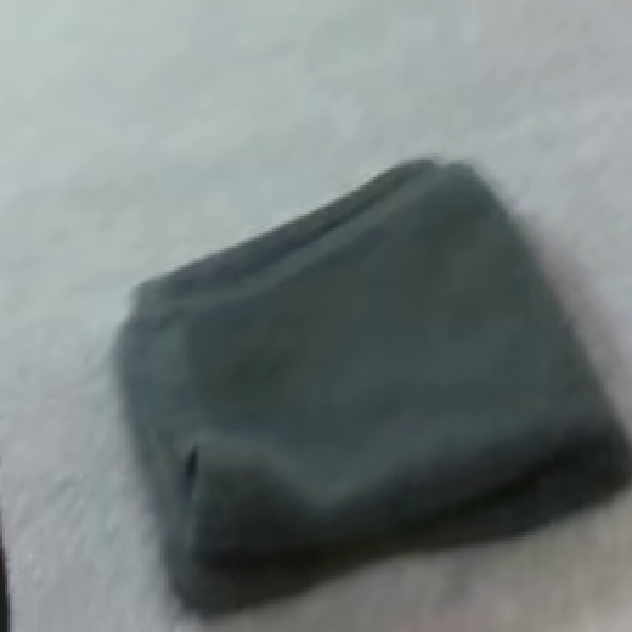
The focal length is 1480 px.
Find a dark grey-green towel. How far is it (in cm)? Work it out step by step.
Location: (365, 382)
Edge pixels: (152, 495), (557, 305)
Apparent span = √((557 - 152)² + (495 - 305)²) = 447 px
Actual span ≈ 15.2 cm
Distance = focal length · actual span / apparent span = 1480 · 15.2 / 447 = 50.3 cm
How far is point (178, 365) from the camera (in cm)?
52.9
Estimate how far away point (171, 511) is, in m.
0.496
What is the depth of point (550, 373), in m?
0.481
